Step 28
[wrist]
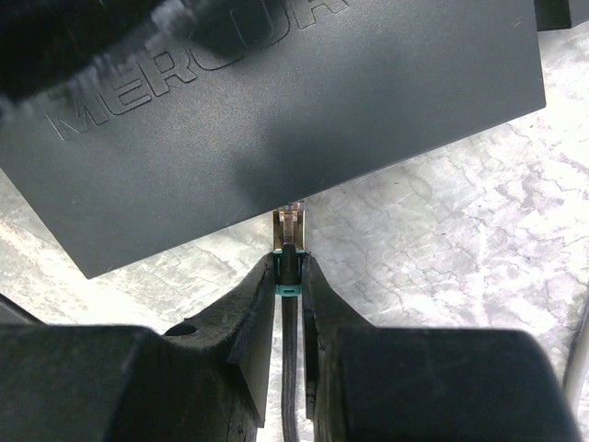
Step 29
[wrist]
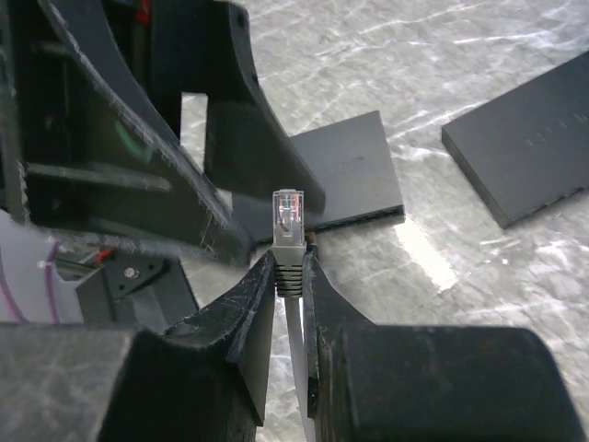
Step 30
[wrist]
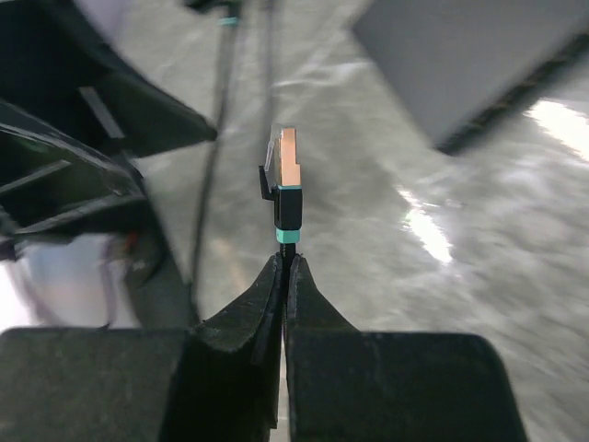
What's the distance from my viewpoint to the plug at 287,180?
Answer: roughly 5.1 inches
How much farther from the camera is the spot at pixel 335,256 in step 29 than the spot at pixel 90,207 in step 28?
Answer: 8.5 inches
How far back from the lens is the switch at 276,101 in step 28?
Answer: roughly 4.0 inches
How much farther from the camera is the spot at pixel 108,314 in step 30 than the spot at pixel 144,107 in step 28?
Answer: 16.4 inches
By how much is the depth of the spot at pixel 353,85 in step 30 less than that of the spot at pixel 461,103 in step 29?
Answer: 3.8 inches
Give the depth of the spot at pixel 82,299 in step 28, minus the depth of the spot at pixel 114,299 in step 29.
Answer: -8.7 inches
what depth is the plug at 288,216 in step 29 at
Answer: roughly 5.5 inches
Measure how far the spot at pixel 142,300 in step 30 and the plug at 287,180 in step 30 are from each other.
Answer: roughly 15.1 inches
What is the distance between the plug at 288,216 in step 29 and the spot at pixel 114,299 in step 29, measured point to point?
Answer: roughly 12.9 inches
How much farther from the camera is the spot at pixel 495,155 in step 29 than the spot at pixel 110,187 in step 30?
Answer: 5.3 inches
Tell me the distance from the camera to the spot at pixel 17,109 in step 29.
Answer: roughly 4.4 inches
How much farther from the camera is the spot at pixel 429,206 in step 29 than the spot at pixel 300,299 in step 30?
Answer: 8.9 inches
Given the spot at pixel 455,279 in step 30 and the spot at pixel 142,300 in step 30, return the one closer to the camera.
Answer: the spot at pixel 455,279 in step 30
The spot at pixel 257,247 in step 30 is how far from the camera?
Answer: roughly 12.3 inches
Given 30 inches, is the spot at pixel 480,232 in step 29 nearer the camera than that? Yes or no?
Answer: yes
